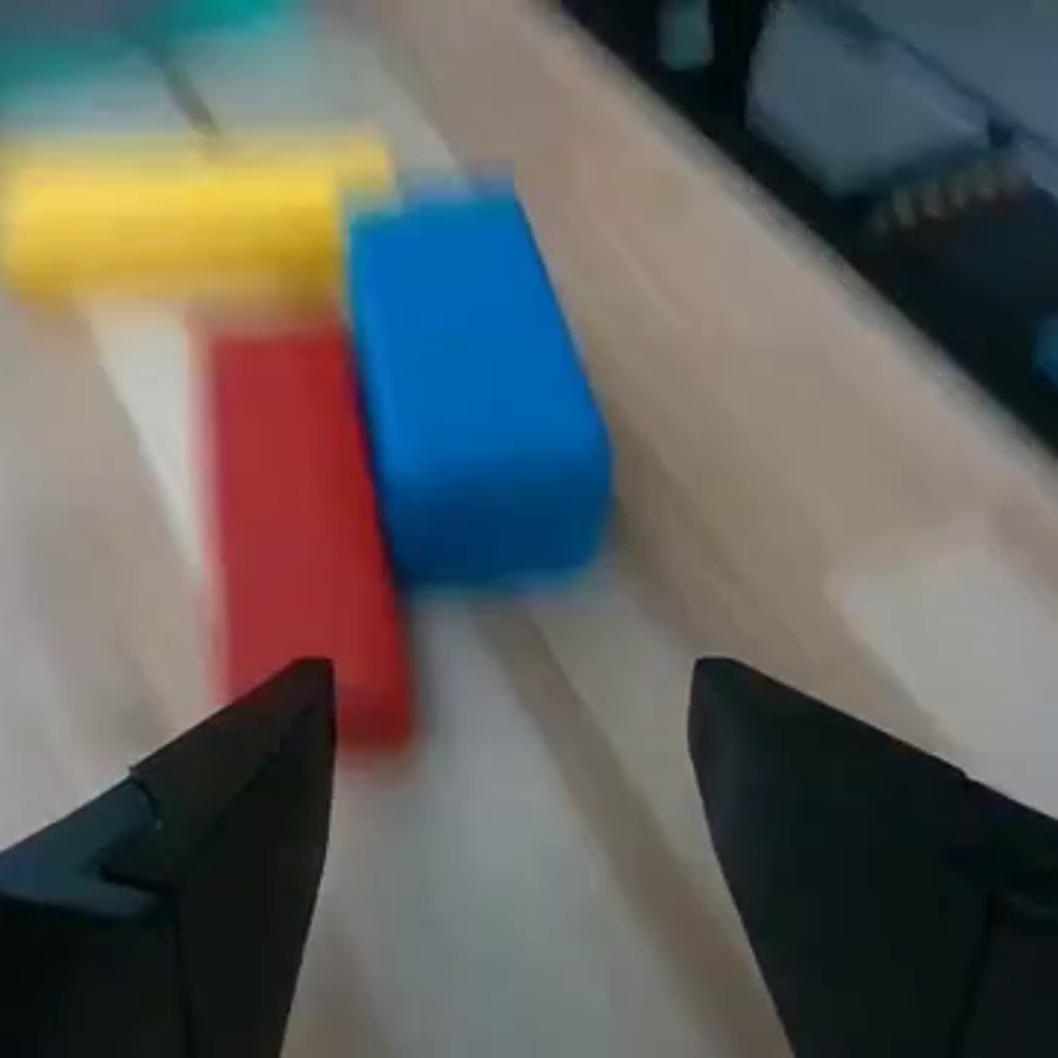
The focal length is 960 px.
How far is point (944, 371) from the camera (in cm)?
18.5
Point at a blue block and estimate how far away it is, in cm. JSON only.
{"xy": [474, 383], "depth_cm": 13.6}
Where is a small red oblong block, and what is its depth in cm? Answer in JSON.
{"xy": [310, 530], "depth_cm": 13.7}
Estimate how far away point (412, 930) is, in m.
0.12
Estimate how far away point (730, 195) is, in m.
0.22
